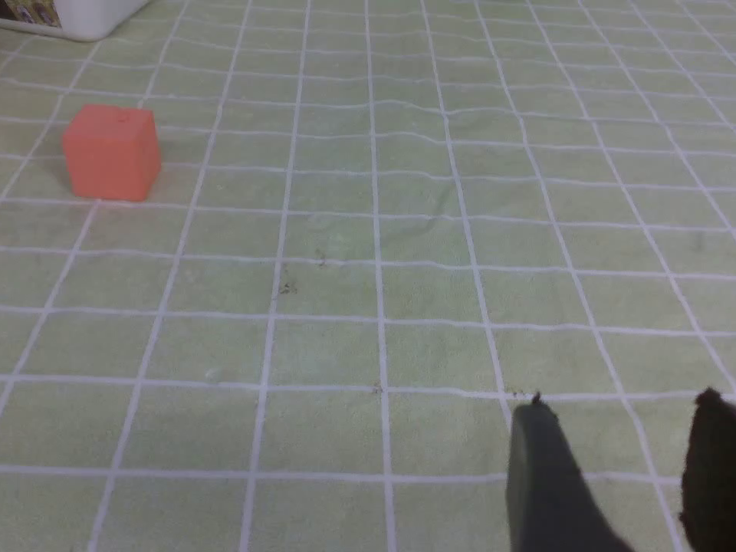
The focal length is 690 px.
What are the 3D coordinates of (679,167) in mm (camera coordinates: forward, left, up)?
(427, -188, 65)

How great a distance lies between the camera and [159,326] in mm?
299

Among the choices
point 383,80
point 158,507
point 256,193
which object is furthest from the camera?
point 383,80

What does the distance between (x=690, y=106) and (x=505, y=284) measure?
0.820 ft

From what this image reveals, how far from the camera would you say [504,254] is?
35.3cm

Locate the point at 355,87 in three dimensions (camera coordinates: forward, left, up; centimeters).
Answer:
(49.2, 0.9, 13.3)

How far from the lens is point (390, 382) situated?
0.281 meters

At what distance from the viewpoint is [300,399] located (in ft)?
0.893

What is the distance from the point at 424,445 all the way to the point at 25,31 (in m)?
0.454

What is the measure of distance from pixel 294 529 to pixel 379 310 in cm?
11.3

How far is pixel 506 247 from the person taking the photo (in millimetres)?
358

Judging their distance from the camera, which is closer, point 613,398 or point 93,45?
point 613,398

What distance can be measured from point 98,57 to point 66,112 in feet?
0.279

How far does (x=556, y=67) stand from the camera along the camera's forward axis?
0.531 m

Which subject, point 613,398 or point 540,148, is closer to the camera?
point 613,398

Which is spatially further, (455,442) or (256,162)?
(256,162)

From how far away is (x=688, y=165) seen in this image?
0.427 metres

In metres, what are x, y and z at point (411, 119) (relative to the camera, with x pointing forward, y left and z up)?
(0.457, -0.028, 0.102)

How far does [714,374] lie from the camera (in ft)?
0.973

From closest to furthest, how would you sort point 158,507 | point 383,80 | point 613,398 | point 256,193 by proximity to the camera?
1. point 158,507
2. point 613,398
3. point 256,193
4. point 383,80

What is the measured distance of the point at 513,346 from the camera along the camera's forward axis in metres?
0.303

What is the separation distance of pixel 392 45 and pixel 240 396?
0.365 m

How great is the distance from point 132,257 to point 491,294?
0.567 feet
